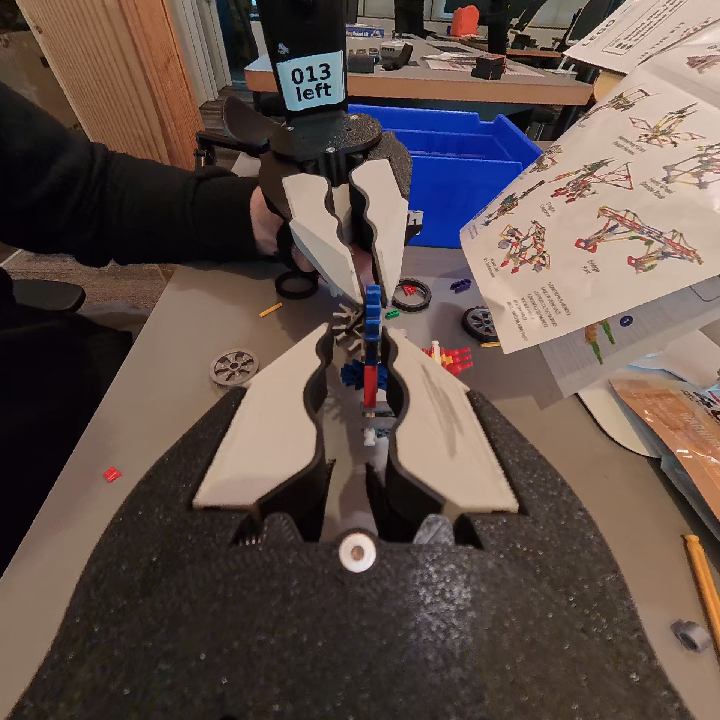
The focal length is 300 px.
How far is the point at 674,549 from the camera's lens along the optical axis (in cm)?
17.8

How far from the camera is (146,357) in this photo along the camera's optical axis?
0.256 metres

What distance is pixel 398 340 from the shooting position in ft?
0.396

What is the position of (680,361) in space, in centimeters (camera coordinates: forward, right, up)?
(26.9, 28.5, -0.1)

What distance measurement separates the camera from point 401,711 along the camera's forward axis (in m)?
0.037

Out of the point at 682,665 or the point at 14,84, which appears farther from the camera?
the point at 14,84

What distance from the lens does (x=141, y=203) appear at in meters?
0.290

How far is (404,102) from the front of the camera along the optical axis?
67.4 cm

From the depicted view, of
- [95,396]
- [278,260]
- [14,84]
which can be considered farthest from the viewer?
[14,84]

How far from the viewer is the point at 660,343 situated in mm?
167

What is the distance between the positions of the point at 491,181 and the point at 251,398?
1.147 feet

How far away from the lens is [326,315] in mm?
299

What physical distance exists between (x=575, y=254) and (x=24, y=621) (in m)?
0.337

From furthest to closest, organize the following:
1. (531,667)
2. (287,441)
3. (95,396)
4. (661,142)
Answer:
(95,396) → (661,142) → (287,441) → (531,667)

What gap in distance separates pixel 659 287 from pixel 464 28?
6.069 meters

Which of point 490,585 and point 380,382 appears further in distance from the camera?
point 380,382

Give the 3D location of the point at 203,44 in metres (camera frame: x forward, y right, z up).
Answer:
(3.821, -1.976, 3.987)

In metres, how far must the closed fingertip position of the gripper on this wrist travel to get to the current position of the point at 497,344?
0.180

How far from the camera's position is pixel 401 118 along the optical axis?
0.443 meters

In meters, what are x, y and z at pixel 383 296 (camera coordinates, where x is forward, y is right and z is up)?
(0.142, 0.011, 0.030)

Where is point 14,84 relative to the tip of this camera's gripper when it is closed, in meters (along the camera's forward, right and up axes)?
(1.618, -2.026, 1.602)

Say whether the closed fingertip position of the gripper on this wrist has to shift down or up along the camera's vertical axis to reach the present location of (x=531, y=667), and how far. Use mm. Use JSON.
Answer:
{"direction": "down", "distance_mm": 56}

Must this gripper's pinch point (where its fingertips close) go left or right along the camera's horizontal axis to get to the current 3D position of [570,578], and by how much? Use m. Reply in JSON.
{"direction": "right", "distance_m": 0.036}

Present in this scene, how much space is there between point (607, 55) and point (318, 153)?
288 mm

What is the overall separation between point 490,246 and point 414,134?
35.5 centimetres

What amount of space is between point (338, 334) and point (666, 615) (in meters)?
0.225
